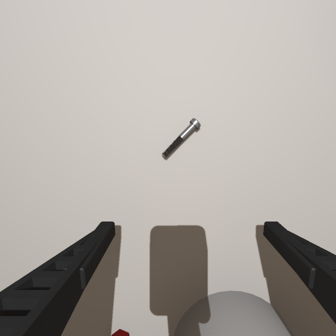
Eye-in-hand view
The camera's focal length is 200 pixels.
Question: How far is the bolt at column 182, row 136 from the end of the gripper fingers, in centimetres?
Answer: approximately 6.1 centimetres

